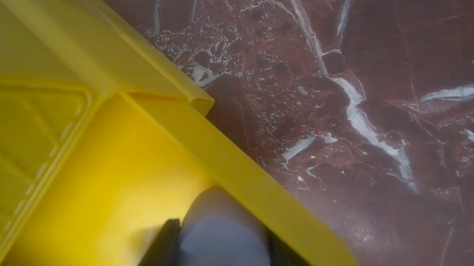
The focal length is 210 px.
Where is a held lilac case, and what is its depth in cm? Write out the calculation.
Location: (224, 259)
Edge pixels: (179, 243), (268, 243)
Apparent size = 268 - 179 = 89 px
Actual size ≈ 3.4 cm
Depth = focal length × actual size / apparent size = 210 × 3.4 / 89 = 8.0 cm
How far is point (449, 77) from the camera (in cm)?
17.1
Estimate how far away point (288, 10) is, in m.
0.195
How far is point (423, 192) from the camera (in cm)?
17.6
